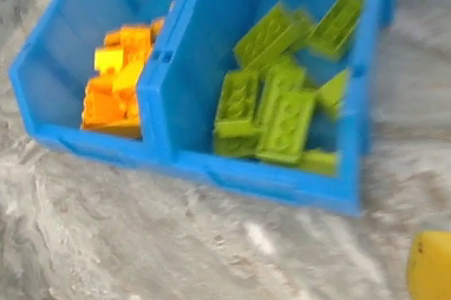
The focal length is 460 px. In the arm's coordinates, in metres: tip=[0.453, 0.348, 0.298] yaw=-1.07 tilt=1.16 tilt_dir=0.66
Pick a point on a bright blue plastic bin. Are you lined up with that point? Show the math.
Bright blue plastic bin: pixel (374, 36)
Going straight down, the gripper lands: below the image
Error right in the image ≈ 0.074 m
Error up in the image ≈ 0.186 m
Image right, in the arm's axes = (cos(yaw), sin(yaw)) = (cos(-1.07), sin(-1.07)) = (0.480, -0.877)
Image up, in the arm's axes = (-sin(yaw), cos(yaw)) = (0.877, 0.480)
Move = error right × image right + error up × image up = 0.074 × (0.480, -0.877) + 0.186 × (0.877, 0.480) = (0.199, 0.024) m
Goal = tip + move = (0.453, 0.348) + (0.199, 0.024) = (0.652, 0.372) m
Distance to move = √(0.199² + 0.024²) = 0.200 m
Lined up (within 0.02 m)? 0.200 ≥ 0.02, so no
